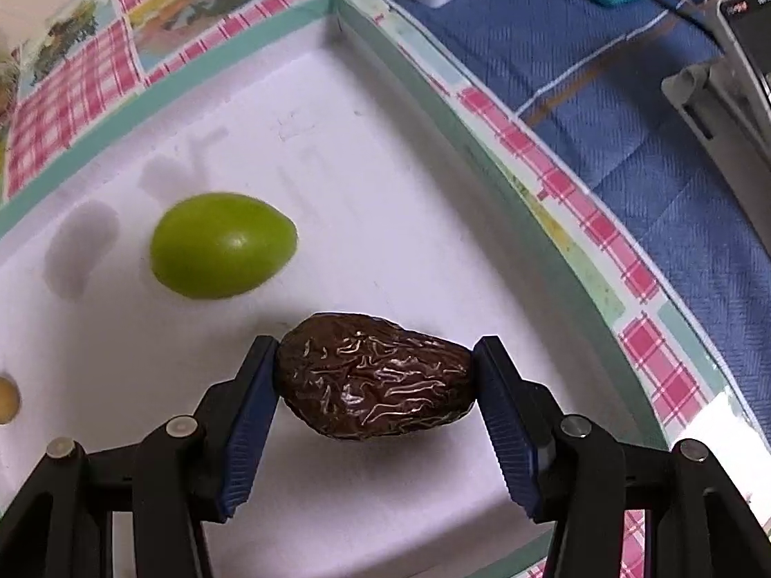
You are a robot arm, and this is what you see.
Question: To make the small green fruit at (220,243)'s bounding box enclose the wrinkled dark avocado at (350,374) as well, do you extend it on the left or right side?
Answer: right

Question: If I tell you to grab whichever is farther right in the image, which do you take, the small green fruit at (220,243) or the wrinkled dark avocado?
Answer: the wrinkled dark avocado

